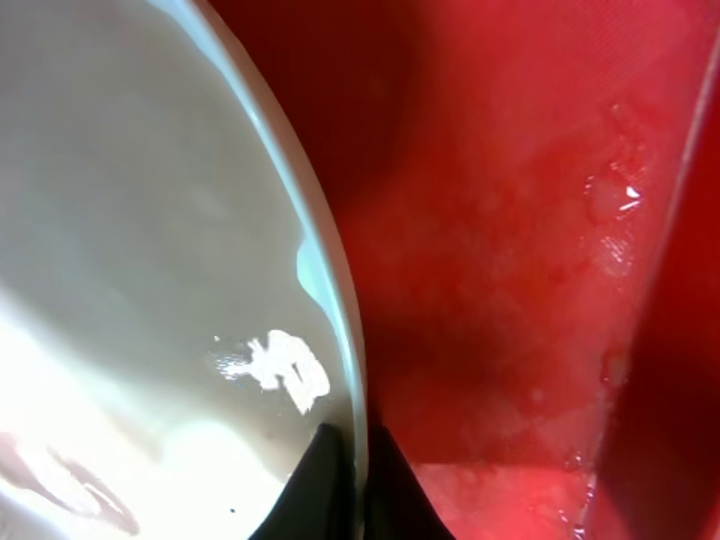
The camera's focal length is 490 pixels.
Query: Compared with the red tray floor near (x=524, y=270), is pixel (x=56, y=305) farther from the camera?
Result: yes
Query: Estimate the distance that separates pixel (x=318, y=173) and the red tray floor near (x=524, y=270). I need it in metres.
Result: 0.036m
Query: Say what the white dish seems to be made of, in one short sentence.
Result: It seems to be made of glossy ceramic or smooth plastic.
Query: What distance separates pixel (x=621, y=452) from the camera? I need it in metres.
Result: 0.081m
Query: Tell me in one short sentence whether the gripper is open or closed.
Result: The gripper looks closed on the rim of the white dish, with a dark fingertip on each side.
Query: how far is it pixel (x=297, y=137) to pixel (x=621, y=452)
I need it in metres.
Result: 0.075m
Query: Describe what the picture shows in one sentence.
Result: A close-up shows the curved rim of a shiny white dish, like a plate or bowl, against a wet red surface, with dark gripper tips at the bottom edge on either side of the rim.
